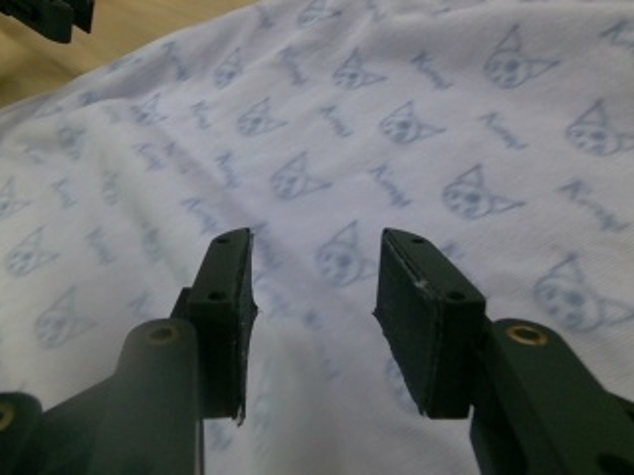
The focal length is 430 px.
Prompt: How far is the spot at pixel (x=294, y=317) from me, looking through this camera?
Response: About 0.170 m

Prompt: Is the spot at pixel (x=533, y=109) at a shallower depth than the spot at pixel (x=627, y=452)? Return a boolean.
Response: False

Prompt: Find the distance between the spot at pixel (x=464, y=95) and the camera.
Response: About 0.224 m

Prompt: Kindly provide the distance between the spot at pixel (x=627, y=452) and the spot at pixel (x=464, y=95).
Response: About 0.203 m

